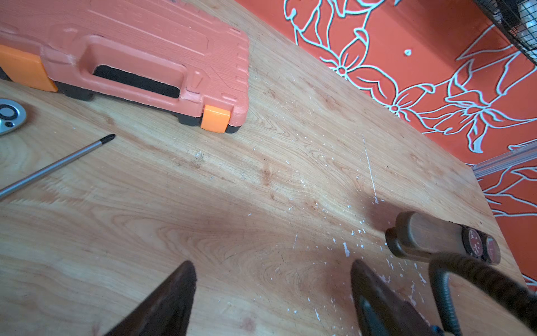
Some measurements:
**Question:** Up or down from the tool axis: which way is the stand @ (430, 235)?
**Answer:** Down

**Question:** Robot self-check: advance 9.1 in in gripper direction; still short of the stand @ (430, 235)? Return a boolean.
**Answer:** False

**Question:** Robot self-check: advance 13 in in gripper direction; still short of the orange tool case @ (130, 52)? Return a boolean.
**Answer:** False

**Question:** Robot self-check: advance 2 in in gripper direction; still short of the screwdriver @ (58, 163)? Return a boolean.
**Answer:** True

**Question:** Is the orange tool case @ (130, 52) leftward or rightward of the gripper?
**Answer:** left

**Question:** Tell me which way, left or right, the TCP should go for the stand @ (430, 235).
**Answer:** right

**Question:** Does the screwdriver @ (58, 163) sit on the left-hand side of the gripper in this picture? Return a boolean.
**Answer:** True

